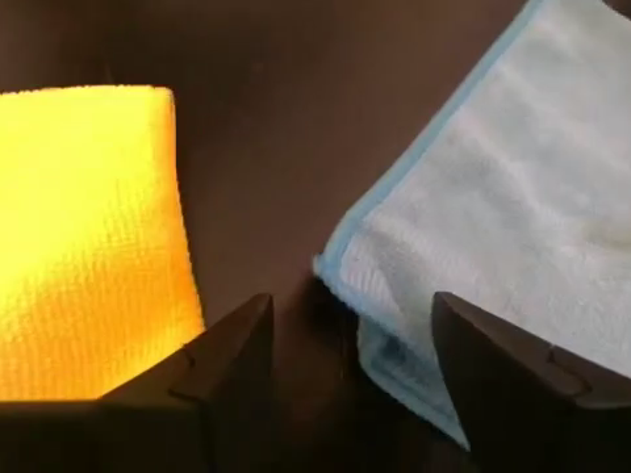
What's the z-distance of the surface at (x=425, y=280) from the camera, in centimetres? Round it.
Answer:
Around 13 centimetres.
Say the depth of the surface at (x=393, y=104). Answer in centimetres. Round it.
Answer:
16 centimetres.
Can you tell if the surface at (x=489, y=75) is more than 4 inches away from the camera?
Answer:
Yes
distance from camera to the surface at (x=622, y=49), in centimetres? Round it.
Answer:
It's about 19 centimetres away.
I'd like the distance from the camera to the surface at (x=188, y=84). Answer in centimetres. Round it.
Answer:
15 centimetres.
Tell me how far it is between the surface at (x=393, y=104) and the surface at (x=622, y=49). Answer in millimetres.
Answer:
Just about 123 millimetres.
